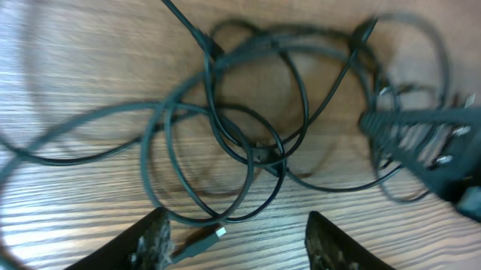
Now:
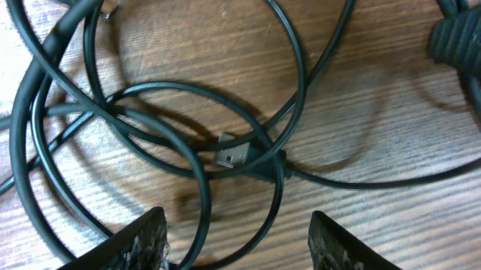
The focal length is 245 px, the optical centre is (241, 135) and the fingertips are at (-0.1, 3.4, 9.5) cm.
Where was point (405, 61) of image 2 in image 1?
[348, 127]
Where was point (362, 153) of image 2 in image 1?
[319, 171]
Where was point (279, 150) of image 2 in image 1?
[285, 159]
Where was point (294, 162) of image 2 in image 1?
[288, 168]
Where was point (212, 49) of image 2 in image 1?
[264, 95]
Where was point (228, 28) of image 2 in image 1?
[275, 87]
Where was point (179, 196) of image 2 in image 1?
[222, 174]
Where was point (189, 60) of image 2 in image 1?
[252, 98]
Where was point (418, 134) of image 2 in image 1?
[346, 167]
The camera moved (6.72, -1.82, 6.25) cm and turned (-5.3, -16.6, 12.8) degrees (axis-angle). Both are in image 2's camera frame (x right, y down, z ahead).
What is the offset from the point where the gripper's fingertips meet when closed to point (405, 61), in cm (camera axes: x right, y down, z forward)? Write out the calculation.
In image 1: (348, 127)
Lens distortion: small
Corrected for the turn = (348, 127) rotated by (5.3, 16.6, -12.8) degrees = (441, 63)
Parallax in x = 441 - 405 = 36 px
Pixels from centre = 441 - 241 = 200 px
Depth = (focal length * move right - pixels from centre * move ahead) / parallax = (245 * 6.72 - 200 * 6.25) / 36 = (1646.4 - 1250) / 36 = 396.4 / 36 = 11.0 cm
Right of the camera ~ 7.5 cm
Down from the camera ~ -3.4 cm
Offset = (right, down, depth) - fingertips = (7.5, -3.4, 11.0) - (-0.1, 3.4, 9.5) = (7.6, -6.8, 1.5) cm
Would closing now pinch that exact spot? no
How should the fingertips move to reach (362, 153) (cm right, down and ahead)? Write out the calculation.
In image 1: (319, 171)
Lens distortion: small
Corrected for the turn = (319, 171) rotated by (5.3, 16.6, -12.8) degrees = (411, 122)
Parallax in x = 411 - 362 = 49 px
Pixels from centre = 411 - 241 = 170 px
Depth = (focal length * move right - pixels from centre * move ahead) / parallax = (245 * 6.72 - 170 * 6.25) / 49 = (1646.4 - 1062.5) / 49 = 583.9 / 49 = 11.9 cm
Right of the camera = (x - centre x) * depth / focal length = (362 - 241) * 11.9 / 245 = 5.9 cm
Down from the camera = (y - centre y) * depth / focal length = (153 - 135) * 11.9 / 245 = 0.9 cm
Offset = (right, down, depth) - fingertips = (5.9, 0.9, 11.9) - (-0.1, 3.4, 9.5) = (6.0, -2.5, 2.4) cm
Would closing now pinch that exact spot? no
